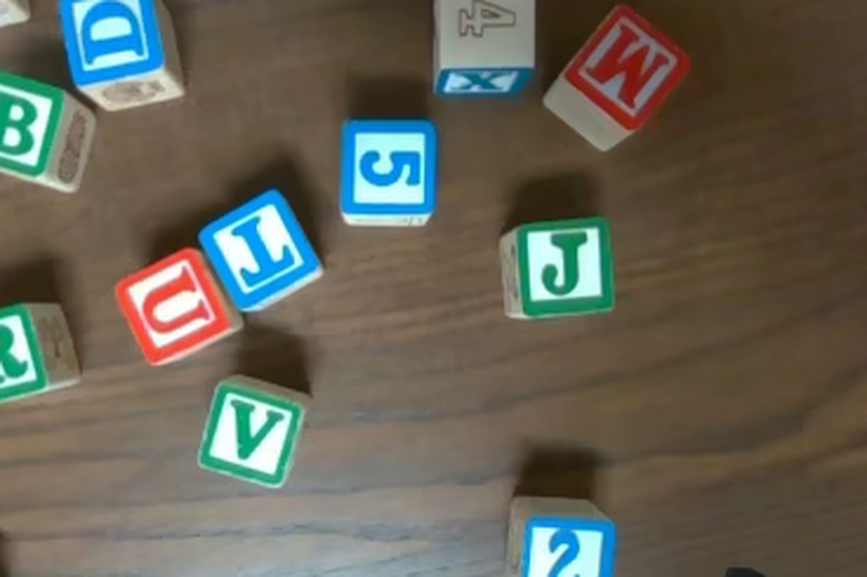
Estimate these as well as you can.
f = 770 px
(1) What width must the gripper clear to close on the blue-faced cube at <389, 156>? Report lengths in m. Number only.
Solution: 0.030
